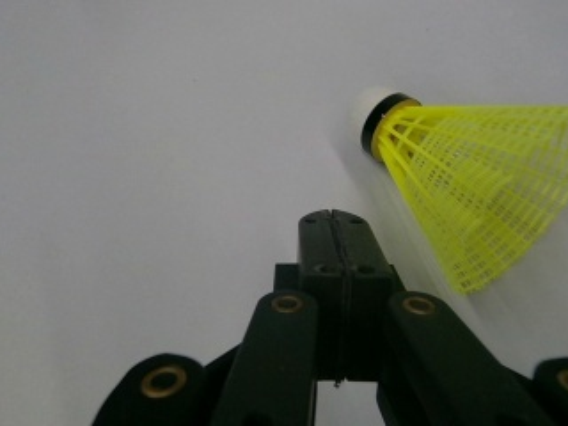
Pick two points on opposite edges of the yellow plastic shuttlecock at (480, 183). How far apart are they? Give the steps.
Physical size: about 6.2 cm
Edge pixels: (475, 291), (484, 106)
Size in pixels = sqrt((484 - 475)^2 + (291 - 106)^2) = 185 px
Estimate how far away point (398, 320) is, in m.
0.067
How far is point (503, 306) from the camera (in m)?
0.131
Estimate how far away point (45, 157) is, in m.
0.191
